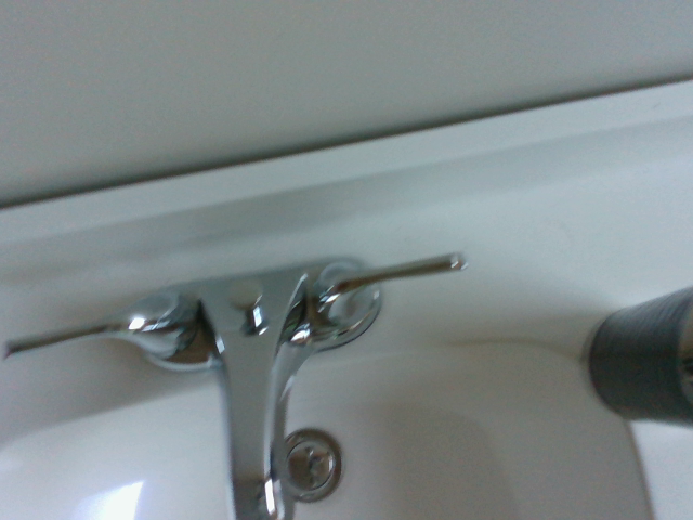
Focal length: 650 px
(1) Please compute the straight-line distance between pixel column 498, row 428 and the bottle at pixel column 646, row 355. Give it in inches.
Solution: 4.3
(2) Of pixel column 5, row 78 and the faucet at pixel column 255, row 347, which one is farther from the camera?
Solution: faucet at pixel column 255, row 347
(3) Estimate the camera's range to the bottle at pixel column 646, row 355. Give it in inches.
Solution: 11.5
